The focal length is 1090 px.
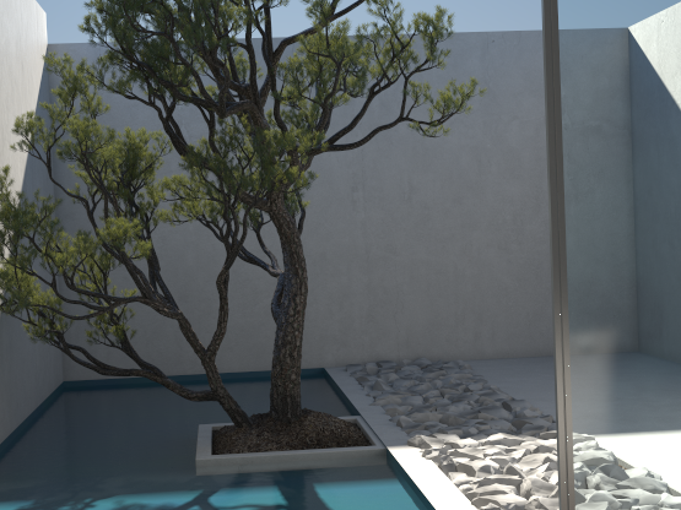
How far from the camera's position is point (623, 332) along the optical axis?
3247 millimetres

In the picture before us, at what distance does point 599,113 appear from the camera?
3.22 metres

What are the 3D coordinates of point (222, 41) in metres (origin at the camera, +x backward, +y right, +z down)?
(-4.84, -0.53, -0.96)

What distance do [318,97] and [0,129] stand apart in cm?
245

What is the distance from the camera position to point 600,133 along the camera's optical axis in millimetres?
3225

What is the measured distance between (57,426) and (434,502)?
3303mm

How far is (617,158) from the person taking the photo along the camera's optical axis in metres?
3.23

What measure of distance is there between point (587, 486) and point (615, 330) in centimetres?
47

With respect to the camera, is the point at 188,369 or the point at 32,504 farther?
the point at 188,369

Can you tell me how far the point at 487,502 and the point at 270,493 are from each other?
3.57 ft

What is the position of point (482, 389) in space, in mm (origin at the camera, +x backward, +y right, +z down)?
(-7528, 980, 928)

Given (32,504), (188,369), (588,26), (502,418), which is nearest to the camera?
(588,26)

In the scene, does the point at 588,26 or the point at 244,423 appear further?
the point at 244,423

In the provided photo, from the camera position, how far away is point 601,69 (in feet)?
10.6

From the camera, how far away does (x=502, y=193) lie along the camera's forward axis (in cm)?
920

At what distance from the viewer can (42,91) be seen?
8.36 m

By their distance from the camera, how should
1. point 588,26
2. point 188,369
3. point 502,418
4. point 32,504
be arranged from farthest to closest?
1. point 188,369
2. point 502,418
3. point 32,504
4. point 588,26

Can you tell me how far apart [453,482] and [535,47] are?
5.23m

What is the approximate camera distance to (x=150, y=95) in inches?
208

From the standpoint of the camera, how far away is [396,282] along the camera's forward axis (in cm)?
911

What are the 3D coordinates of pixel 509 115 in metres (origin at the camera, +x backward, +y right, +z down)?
(-9.18, 1.42, -1.17)

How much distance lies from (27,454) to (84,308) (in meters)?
2.80
